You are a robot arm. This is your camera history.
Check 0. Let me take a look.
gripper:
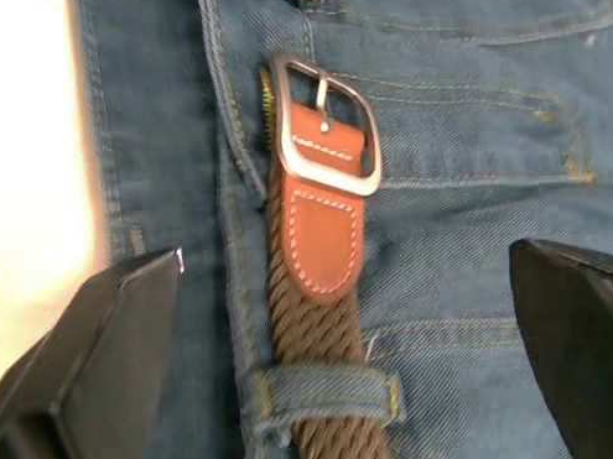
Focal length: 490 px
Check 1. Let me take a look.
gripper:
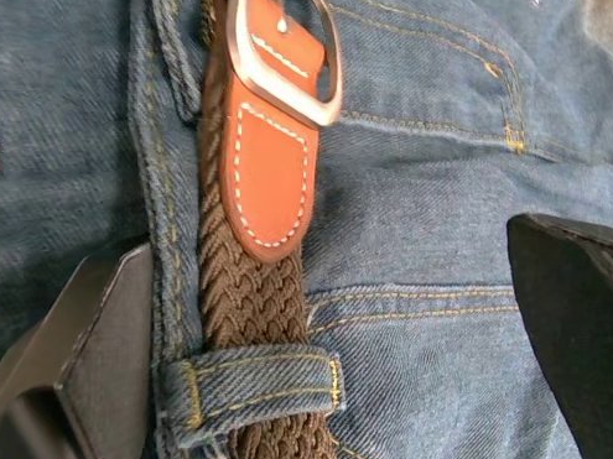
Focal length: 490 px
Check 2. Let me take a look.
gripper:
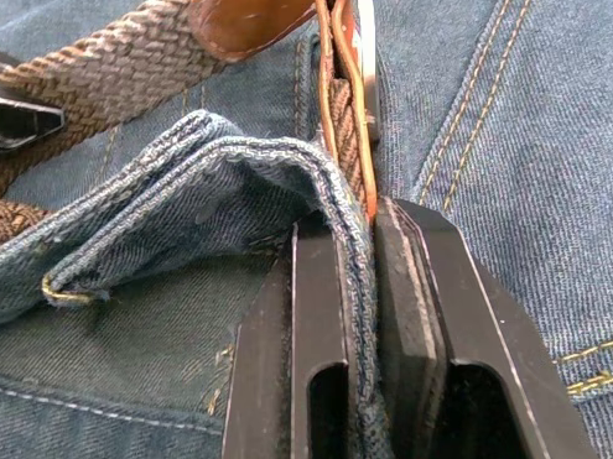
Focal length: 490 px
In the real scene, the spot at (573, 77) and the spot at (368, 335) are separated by 3 inches, point to point.
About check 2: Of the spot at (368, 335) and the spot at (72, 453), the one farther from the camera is the spot at (72, 453).
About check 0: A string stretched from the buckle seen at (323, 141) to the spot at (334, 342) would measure 2 inches.
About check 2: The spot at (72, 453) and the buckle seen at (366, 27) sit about 4 inches from each other.
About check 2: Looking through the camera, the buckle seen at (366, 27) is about 4 inches away.
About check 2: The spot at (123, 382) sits 4 inches from the camera.
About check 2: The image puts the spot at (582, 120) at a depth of 4 inches.
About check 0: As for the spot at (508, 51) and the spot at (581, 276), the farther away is the spot at (508, 51).
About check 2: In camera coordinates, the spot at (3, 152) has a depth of 6 inches.
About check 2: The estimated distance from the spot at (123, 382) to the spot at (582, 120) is 4 inches.
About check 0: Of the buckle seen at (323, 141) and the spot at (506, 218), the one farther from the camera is the spot at (506, 218).
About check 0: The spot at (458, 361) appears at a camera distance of 6 inches.
